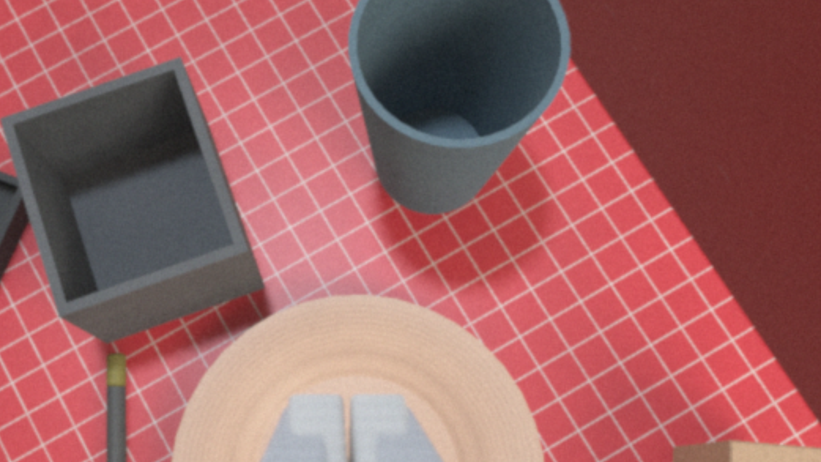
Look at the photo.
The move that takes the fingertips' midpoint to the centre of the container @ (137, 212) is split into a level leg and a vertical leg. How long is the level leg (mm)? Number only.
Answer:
144
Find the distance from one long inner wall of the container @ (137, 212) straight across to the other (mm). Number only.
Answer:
69
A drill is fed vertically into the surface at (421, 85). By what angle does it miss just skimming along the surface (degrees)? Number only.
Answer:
6
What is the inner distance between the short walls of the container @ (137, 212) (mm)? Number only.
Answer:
78
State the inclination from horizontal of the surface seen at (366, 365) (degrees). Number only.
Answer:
27
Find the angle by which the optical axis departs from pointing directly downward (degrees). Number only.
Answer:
17
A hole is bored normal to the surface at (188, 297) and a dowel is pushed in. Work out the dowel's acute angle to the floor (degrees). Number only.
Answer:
0
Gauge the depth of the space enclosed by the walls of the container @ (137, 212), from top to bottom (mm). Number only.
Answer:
61
